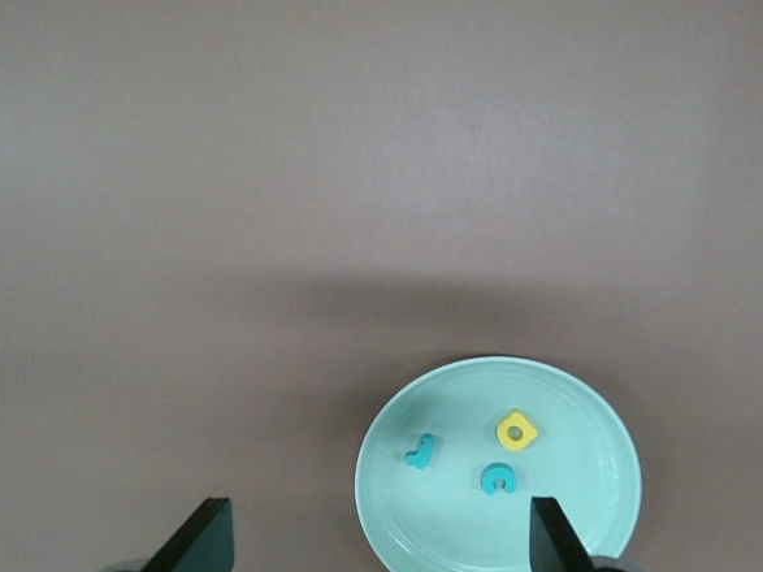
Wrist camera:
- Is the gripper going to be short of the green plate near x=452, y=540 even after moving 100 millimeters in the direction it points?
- yes
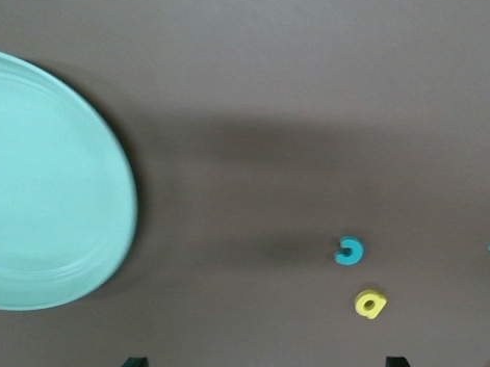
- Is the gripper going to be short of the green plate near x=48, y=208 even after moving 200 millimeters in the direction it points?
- no
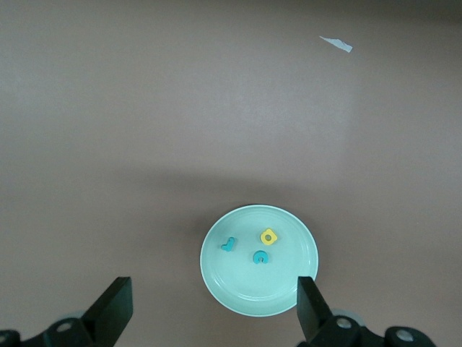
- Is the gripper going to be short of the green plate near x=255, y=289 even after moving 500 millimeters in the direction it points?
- no
